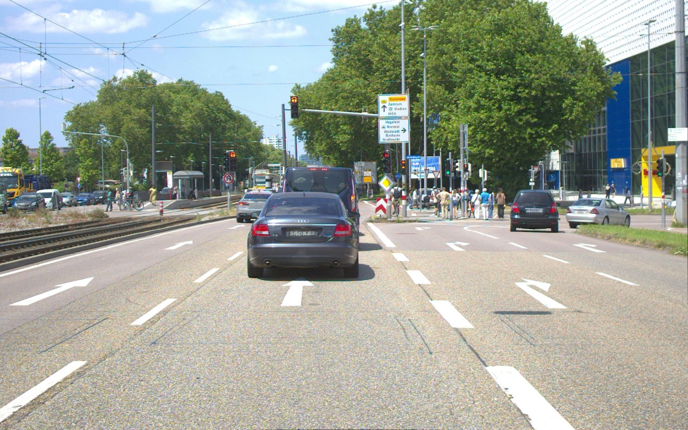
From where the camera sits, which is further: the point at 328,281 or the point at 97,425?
the point at 328,281

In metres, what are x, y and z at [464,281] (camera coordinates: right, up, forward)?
(2.01, -1.15, 19.98)

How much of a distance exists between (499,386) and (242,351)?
2.95 m

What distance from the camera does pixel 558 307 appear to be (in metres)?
15.9

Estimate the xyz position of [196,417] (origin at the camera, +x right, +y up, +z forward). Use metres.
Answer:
(-0.96, -1.36, 8.13)

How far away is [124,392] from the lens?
9.02m

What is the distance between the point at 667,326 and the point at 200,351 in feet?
18.0

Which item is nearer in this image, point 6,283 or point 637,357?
point 637,357

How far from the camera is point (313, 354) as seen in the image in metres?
11.1

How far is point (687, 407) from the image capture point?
28.4ft

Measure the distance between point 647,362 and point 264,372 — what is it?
135 inches

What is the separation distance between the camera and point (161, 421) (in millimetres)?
7930

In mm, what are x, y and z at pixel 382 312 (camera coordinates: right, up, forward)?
(505, -1240, 15095)

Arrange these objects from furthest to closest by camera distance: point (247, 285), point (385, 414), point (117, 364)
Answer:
1. point (247, 285)
2. point (117, 364)
3. point (385, 414)

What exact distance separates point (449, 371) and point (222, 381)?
195 centimetres

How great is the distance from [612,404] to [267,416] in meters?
2.46

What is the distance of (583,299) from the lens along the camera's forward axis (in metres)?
17.0

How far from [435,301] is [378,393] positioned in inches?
295

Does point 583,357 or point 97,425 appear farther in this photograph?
point 583,357

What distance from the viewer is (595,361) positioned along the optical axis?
35.6 feet

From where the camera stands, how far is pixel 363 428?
7.71 m

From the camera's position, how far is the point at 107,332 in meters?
12.7

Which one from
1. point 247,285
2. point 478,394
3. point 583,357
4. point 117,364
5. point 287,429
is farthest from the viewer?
point 247,285
